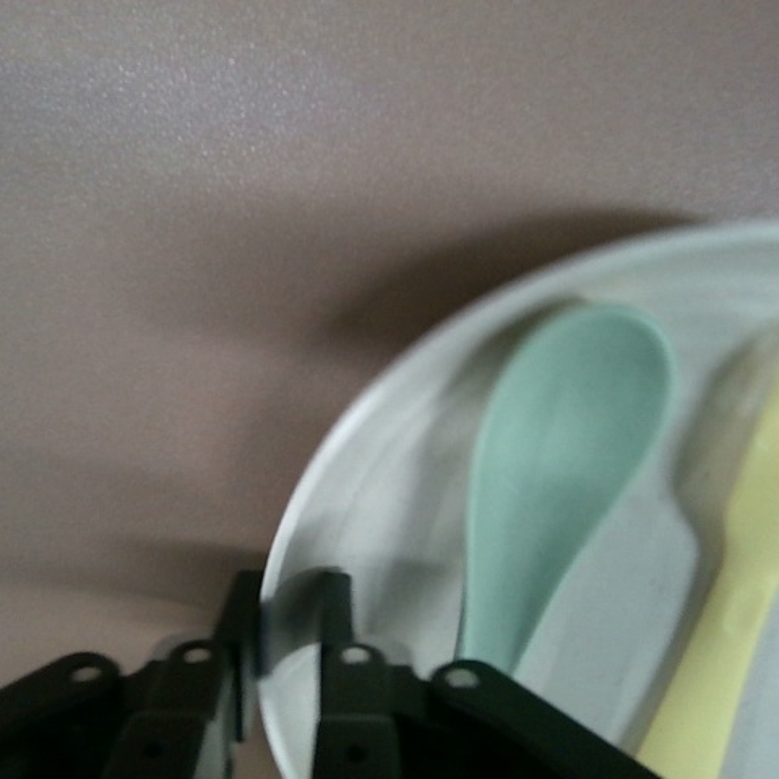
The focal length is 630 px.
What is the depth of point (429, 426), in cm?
14.9
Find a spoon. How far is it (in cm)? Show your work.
Position in the image: (576, 406)
Endpoints: (464, 591), (636, 310)
Apparent size = sqrt((636 - 464)^2 + (591 - 310)^2) = 329 px
True size ≈ 7.9 cm
Distance from the camera = focal length * true size / apparent size = 630 * 7.9 / 329 = 15.1 cm
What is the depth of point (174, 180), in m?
0.136
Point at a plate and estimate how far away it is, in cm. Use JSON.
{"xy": [375, 512], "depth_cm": 15.7}
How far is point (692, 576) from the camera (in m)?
0.162
